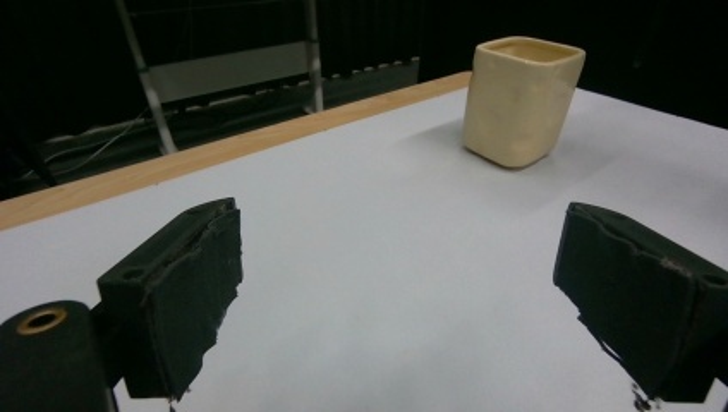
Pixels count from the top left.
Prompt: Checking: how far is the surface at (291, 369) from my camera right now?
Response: About 214 millimeters from the camera.

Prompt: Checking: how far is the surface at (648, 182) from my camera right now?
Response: It's about 373 millimeters away.

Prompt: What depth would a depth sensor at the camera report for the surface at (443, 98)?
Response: It's about 555 millimeters away.

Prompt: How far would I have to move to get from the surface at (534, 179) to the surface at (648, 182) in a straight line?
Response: Around 114 millimeters, point to point.

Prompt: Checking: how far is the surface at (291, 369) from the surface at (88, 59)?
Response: It comes to 2082 millimeters.

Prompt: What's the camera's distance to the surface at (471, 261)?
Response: 284 millimeters.

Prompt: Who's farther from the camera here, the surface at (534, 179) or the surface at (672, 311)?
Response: The surface at (534, 179) is farther.

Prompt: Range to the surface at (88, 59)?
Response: Depth: 1705 millimeters.

